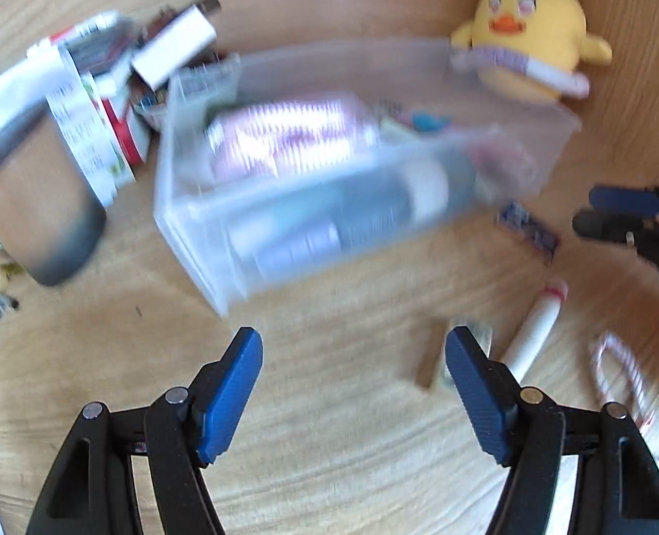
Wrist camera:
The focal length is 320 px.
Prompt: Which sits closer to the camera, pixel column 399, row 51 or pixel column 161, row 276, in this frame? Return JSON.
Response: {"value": "pixel column 161, row 276"}

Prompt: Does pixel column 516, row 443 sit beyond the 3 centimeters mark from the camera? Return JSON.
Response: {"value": true}

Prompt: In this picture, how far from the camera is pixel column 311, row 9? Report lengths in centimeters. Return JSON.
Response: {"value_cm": 26}

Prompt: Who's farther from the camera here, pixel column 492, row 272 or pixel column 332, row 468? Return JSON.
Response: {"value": "pixel column 492, row 272"}

